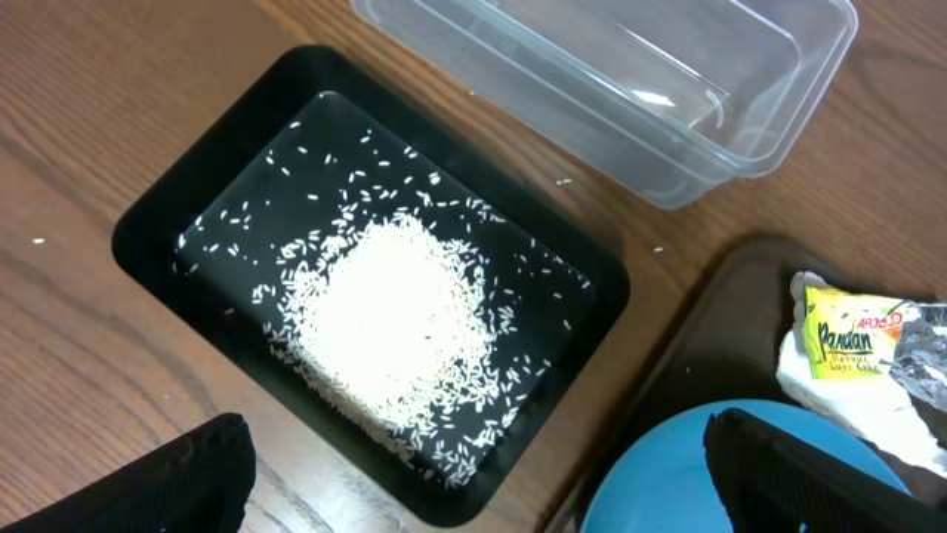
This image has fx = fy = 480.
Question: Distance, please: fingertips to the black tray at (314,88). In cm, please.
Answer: ~31.5 centimeters

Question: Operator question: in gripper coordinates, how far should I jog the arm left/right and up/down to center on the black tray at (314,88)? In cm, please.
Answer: left by 11.6 centimeters / up by 3.7 centimeters

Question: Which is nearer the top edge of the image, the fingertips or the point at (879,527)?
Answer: the fingertips

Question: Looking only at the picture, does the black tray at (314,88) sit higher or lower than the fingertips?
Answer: higher

